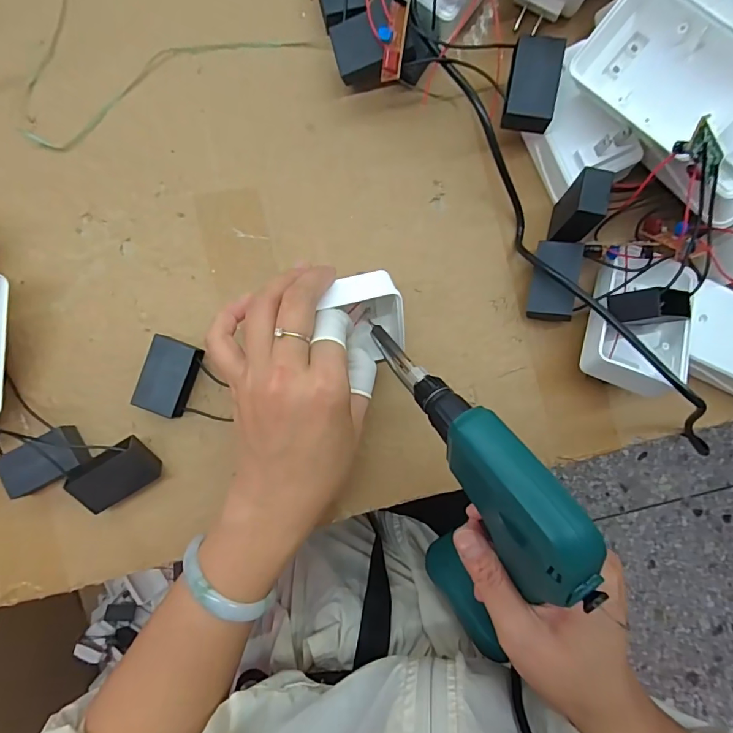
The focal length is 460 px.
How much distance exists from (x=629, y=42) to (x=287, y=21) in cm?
22.2

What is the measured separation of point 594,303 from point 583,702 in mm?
221

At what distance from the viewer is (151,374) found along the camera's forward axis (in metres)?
0.293

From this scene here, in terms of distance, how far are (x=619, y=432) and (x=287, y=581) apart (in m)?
0.309

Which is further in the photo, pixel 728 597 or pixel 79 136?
pixel 728 597

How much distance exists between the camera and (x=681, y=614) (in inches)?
41.37

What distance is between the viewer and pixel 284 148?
1.057ft

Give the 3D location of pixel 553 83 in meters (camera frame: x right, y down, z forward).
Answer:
(0.113, -0.170, 0.288)

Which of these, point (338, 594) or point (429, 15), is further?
point (338, 594)

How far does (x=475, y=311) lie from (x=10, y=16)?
1.226ft

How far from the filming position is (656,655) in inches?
40.84

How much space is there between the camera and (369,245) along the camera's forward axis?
0.322 meters

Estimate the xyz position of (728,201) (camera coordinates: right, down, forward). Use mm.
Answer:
(207, -93, 271)

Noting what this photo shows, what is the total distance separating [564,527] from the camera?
19.4 centimetres

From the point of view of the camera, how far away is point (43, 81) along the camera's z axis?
0.321m

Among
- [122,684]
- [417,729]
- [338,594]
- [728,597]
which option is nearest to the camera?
[417,729]

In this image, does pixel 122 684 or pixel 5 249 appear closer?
pixel 122 684

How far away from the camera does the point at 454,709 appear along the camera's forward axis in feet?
0.730

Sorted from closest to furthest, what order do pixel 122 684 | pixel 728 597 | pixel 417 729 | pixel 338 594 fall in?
pixel 417 729 < pixel 122 684 < pixel 338 594 < pixel 728 597

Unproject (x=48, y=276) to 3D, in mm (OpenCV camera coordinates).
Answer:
(-214, -60, 310)

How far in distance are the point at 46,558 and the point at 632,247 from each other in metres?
0.434

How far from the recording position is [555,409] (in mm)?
316

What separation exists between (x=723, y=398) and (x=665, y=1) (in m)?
0.244
